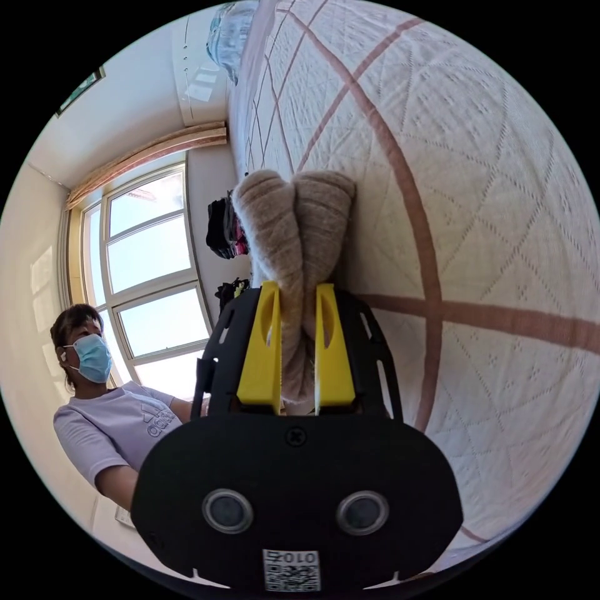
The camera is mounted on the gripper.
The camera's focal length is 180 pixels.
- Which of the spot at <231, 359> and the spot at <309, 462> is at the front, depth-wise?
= spot at <309, 462>
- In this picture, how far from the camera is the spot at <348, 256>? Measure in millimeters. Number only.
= 129
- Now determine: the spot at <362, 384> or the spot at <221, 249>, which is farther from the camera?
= spot at <221, 249>
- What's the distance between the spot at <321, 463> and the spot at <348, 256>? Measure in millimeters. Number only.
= 127
